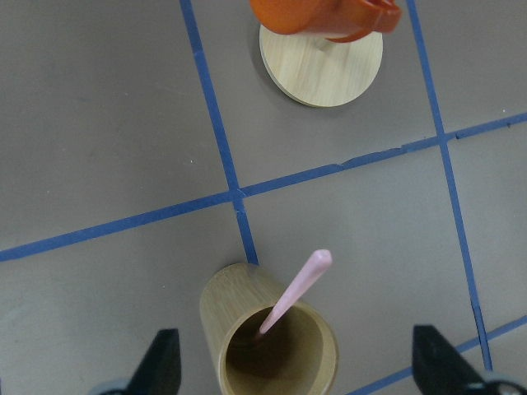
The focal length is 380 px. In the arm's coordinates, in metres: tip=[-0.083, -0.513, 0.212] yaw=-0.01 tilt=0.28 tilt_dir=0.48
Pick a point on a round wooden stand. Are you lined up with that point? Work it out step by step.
Round wooden stand: at (323, 73)
Spot straight below the gripper: (233, 275)
Gap right in the image ≈ 0.094 m
Gap up in the image ≈ 0.187 m
Image right, in the arm's axes = (cos(yaw), sin(yaw)) = (cos(-0.01), sin(-0.01)) = (1.000, -0.010)
Image up, in the arm's axes = (-sin(yaw), cos(yaw)) = (0.010, 1.000)
Move = gap right × image right + gap up × image up = 0.094 × (1.000, -0.010) + 0.187 × (0.010, 1.000) = (0.096, 0.186) m
Goal = tip + move = (-0.083, -0.513) + (0.096, 0.186) = (0.013, -0.327) m
Distance to move = √(0.096² + 0.186²) = 0.209 m
Lined up (within 0.02 m)? 0.209 ≥ 0.02, so no
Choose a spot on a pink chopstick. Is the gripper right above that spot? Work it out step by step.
Pink chopstick: at (296, 297)
Spot straight below the gripper: (233, 275)
Gap right in the image ≈ 0.015 m
Gap up in the image ≈ 0.006 m, after correcting for the viewing angle (in raw pixels, the point is below the landing spot)
Image right, in the arm's axes = (cos(yaw), sin(yaw)) = (cos(-0.01), sin(-0.01)) = (1.000, -0.010)
Image up, in the arm's axes = (-sin(yaw), cos(yaw)) = (0.010, 1.000)
Move = gap right × image right + gap up × image up = 0.015 × (1.000, -0.010) + 0.006 × (0.010, 1.000) = (0.015, 0.006) m
Goal = tip + move = (-0.083, -0.513) + (0.015, 0.006) = (-0.068, -0.507) m
Distance to move = √(0.015² + 0.006²) = 0.016 m
Lined up (within 0.02 m)? 0.016 < 0.02, so yes
